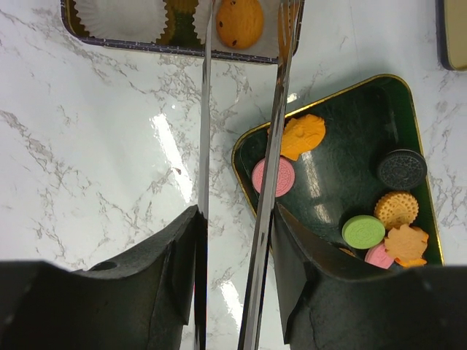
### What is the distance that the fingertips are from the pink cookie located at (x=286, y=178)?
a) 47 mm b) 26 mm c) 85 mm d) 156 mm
d

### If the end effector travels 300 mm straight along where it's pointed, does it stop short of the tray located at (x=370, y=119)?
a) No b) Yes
a

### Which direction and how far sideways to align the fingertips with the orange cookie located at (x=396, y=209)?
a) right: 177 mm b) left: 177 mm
a

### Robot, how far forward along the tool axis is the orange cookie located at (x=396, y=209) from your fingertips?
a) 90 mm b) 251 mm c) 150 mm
a

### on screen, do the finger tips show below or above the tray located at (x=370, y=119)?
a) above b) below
b

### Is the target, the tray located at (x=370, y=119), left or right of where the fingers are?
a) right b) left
a

